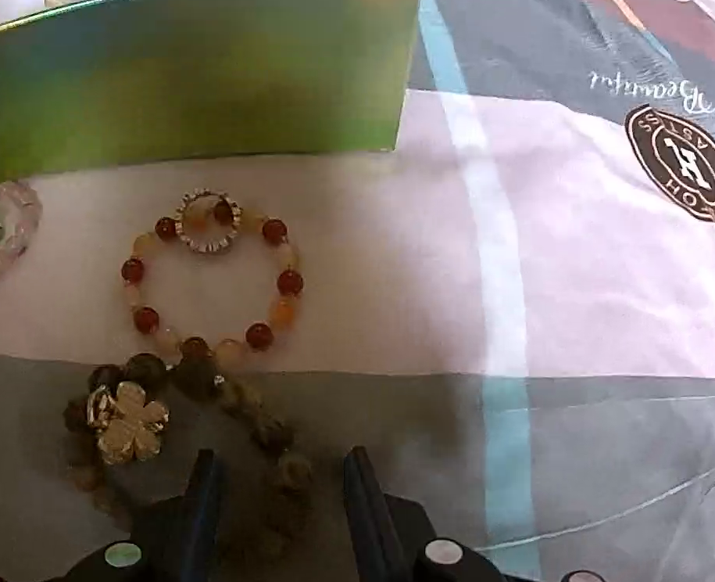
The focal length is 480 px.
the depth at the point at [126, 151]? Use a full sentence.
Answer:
The camera sees the point at [126, 151] at a depth of 15.9 cm.
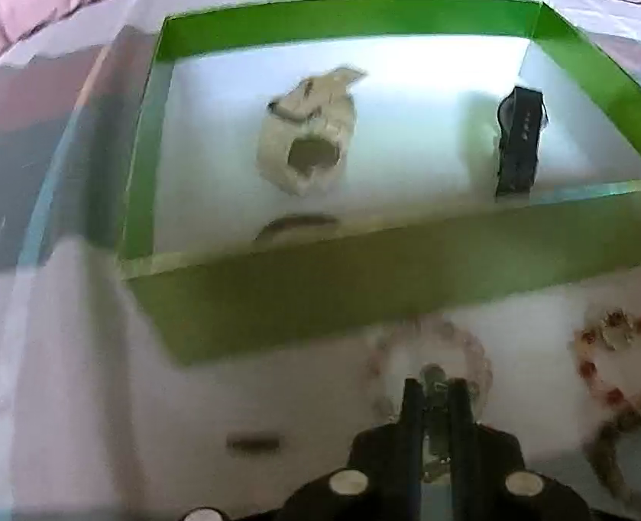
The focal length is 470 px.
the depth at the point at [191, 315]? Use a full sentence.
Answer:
The camera sees the point at [191, 315] at a depth of 17.0 cm.
